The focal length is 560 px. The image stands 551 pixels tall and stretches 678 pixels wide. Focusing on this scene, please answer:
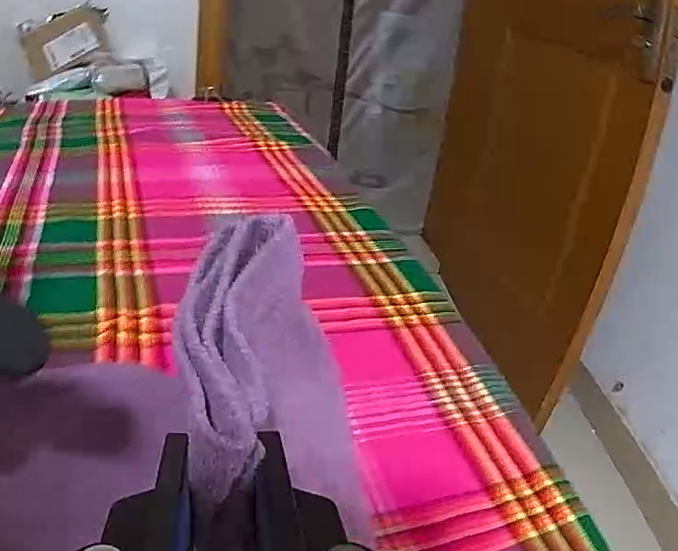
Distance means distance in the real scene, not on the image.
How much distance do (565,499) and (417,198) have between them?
1869 mm

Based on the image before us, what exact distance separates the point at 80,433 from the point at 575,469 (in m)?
1.237

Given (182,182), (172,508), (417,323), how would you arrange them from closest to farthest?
(172,508) → (417,323) → (182,182)

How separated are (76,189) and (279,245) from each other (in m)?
0.272

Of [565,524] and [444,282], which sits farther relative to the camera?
[444,282]

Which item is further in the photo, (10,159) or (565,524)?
(10,159)

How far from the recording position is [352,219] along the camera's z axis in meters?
0.396

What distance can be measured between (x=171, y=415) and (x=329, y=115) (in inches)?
67.08

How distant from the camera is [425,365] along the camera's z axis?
263mm

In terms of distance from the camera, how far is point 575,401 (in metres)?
1.384

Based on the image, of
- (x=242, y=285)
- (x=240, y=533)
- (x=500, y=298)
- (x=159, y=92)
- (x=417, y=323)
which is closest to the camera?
(x=240, y=533)

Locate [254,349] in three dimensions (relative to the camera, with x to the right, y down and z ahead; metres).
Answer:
(-0.022, 0.020, 0.149)

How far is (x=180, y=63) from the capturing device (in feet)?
4.482

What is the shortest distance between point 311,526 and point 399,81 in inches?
73.19

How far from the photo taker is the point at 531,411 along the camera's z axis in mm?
1189

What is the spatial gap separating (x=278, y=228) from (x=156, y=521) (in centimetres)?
11.0

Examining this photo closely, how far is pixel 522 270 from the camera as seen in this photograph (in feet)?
4.279

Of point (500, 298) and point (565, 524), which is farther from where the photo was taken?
point (500, 298)

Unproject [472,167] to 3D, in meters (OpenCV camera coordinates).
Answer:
(0.410, -0.321, 1.649)

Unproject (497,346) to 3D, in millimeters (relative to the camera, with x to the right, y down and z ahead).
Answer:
(410, 175, 1397)

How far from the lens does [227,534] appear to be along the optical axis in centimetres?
10.8

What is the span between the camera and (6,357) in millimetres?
105

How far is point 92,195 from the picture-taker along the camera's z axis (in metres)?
0.372
